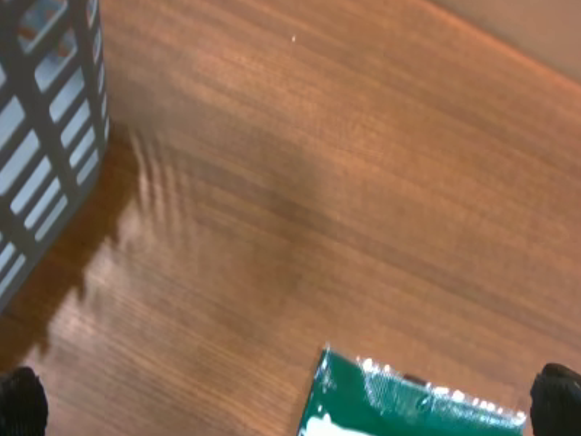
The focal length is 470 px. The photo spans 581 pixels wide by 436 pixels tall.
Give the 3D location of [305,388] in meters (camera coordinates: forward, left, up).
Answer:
(0.286, -0.009, -0.104)

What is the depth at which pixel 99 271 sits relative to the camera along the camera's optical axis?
293 millimetres

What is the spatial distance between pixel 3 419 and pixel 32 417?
0.010m

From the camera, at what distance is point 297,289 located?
0.309 meters

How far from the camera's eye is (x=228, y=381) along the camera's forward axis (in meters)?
0.281

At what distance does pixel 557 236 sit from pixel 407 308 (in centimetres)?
14.0

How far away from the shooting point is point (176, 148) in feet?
1.090

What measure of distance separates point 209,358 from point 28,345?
104 millimetres

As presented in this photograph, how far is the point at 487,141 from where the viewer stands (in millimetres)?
381

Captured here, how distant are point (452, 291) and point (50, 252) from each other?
266 mm

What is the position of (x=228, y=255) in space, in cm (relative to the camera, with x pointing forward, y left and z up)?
(31.0, 4.0, -2.4)

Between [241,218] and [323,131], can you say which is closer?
[241,218]

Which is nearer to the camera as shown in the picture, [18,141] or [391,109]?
[18,141]

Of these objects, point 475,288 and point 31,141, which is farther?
point 475,288

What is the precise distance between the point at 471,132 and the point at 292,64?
0.154m

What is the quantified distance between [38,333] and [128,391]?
63 millimetres

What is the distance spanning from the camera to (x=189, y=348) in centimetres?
28.4

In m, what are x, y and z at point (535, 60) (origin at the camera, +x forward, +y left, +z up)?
(0.424, -0.221, 0.142)

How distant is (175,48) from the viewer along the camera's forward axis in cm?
36.3

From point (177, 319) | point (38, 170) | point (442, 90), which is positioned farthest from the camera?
point (442, 90)

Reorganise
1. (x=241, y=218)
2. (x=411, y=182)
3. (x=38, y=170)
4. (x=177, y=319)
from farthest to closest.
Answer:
(x=411, y=182) → (x=241, y=218) → (x=177, y=319) → (x=38, y=170)

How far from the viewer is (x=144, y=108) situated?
34.0 centimetres

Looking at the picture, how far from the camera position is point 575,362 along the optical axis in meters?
0.323
